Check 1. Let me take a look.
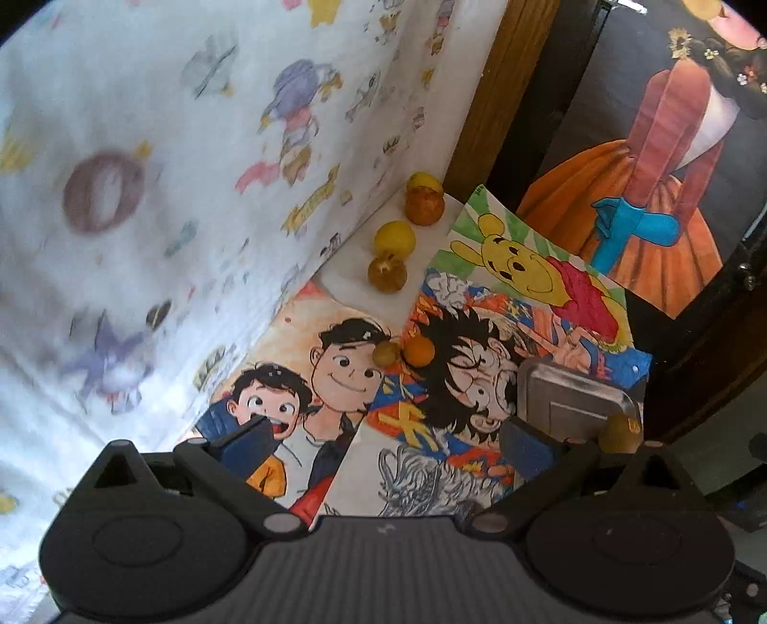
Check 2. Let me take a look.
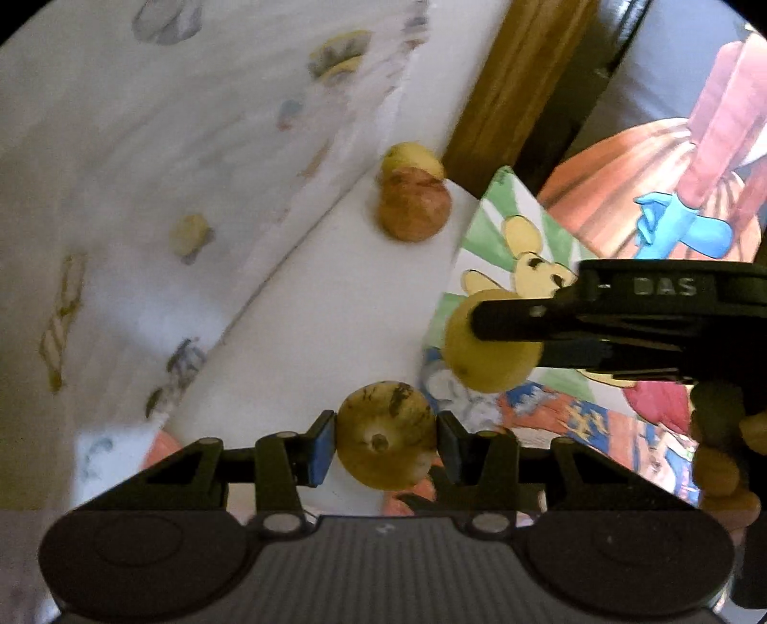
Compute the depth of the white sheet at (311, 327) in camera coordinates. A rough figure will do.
229 mm.

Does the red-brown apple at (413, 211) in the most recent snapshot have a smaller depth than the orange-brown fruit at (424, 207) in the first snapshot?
Yes.

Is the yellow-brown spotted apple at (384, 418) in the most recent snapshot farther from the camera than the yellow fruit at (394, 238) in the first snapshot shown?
No.

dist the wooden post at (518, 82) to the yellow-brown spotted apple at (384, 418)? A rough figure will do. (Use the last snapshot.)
336 mm.

